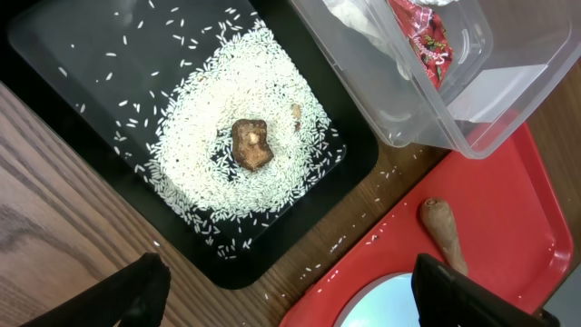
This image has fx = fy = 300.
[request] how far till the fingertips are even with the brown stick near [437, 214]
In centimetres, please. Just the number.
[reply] 19.3
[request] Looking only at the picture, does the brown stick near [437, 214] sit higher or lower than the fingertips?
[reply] higher
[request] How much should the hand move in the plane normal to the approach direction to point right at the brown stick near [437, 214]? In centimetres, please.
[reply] right: 16.0, then down: 11.8
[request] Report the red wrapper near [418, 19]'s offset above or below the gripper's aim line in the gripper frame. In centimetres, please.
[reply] up: 7.4
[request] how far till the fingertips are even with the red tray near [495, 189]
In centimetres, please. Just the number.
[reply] 26.3
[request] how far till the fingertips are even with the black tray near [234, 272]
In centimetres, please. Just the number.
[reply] 12.1
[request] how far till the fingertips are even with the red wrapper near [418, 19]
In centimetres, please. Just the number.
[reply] 23.8
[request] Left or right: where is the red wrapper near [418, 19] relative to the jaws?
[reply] right
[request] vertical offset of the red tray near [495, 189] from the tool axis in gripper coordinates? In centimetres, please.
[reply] down: 12.8
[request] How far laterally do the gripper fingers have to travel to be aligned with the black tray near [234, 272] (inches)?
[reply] left: 1.9
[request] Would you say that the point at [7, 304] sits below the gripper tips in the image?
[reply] yes
